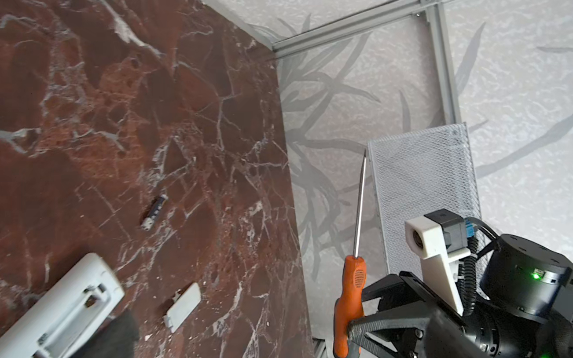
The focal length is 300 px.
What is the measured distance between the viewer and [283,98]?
79.6 centimetres

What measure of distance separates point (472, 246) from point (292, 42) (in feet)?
2.005

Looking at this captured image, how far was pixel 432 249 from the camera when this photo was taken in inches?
11.25

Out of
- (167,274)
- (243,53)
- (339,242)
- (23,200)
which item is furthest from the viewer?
(339,242)

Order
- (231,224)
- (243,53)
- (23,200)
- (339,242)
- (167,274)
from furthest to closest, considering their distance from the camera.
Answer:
(339,242) → (243,53) → (231,224) → (167,274) → (23,200)

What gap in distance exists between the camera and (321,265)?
0.794 m

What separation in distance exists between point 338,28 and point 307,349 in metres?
0.705

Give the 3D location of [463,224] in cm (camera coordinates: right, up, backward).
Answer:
(16.8, -4.0, -29.0)

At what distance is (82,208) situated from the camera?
265 mm

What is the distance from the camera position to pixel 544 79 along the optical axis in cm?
58.8

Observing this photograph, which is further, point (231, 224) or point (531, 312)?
point (231, 224)

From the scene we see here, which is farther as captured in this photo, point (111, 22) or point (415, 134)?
point (415, 134)

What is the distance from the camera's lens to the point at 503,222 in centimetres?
63.6

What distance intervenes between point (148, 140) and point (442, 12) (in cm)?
62.9

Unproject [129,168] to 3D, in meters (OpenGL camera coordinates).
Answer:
(-0.169, 0.011, -0.312)

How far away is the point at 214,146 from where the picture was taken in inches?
17.93

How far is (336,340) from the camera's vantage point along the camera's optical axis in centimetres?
30.0

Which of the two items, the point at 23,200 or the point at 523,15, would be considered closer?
the point at 23,200

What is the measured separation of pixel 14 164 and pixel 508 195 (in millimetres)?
782

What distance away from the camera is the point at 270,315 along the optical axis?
1.838 feet

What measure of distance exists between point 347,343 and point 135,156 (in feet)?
0.928

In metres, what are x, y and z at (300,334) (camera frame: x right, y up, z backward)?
(0.029, -0.317, -0.670)

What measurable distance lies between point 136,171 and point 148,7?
19.7 centimetres
